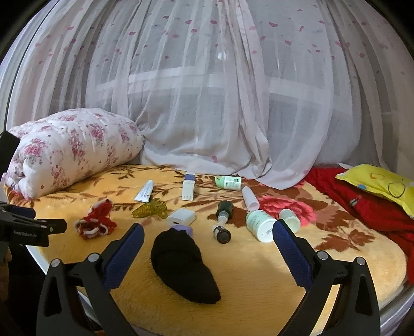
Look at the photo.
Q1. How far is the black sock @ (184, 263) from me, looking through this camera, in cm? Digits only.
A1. 12.8

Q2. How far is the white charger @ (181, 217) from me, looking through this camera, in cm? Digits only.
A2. 30.3

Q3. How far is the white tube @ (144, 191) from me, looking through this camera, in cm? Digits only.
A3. 41.2

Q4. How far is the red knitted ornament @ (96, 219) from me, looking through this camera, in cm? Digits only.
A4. 18.8

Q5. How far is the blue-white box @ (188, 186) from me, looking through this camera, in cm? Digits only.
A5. 40.1

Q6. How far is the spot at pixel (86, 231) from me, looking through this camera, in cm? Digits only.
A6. 16.4

